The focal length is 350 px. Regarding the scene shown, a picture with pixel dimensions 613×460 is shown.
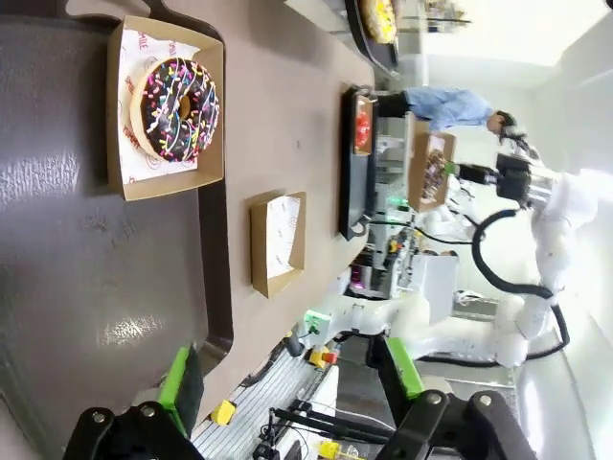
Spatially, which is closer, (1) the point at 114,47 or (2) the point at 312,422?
(1) the point at 114,47

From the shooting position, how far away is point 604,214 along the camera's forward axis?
7.066ft

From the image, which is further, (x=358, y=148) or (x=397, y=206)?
(x=397, y=206)

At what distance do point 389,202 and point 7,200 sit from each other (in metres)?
2.619

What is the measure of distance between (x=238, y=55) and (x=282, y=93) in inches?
4.93

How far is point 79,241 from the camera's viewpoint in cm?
23.4

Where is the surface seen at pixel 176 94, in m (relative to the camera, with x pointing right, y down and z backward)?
(-0.106, -0.115, -0.255)

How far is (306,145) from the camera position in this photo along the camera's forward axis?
619mm

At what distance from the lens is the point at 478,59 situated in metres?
3.543

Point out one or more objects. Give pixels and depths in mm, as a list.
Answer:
- purple donut (174, 107): 256 mm

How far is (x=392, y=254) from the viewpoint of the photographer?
281.8 centimetres

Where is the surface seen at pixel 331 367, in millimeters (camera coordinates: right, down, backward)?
(106, 540, -1340)

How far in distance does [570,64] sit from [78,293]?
4.536 meters

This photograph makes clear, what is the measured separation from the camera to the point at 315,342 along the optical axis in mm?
1154

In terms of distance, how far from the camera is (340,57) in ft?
2.397

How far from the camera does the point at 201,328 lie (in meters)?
0.402

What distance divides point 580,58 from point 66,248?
4.271 meters

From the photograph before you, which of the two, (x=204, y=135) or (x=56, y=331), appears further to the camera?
(x=204, y=135)
